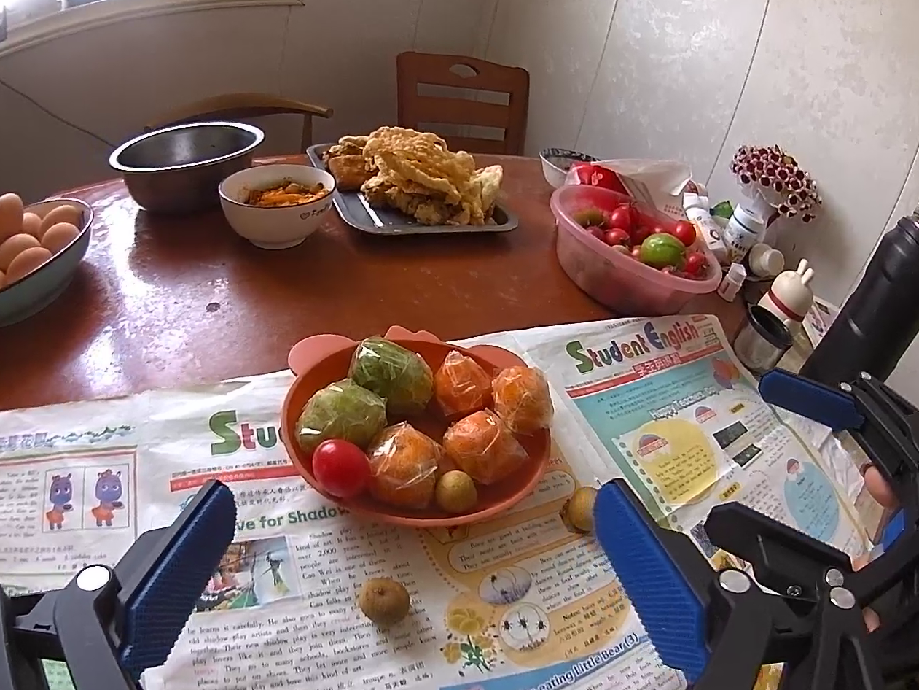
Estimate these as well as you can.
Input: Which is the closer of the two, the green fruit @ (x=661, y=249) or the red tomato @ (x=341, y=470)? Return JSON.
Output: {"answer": "red tomato"}
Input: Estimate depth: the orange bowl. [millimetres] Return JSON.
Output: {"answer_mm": 277}
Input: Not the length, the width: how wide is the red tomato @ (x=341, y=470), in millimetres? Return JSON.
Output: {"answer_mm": 28}
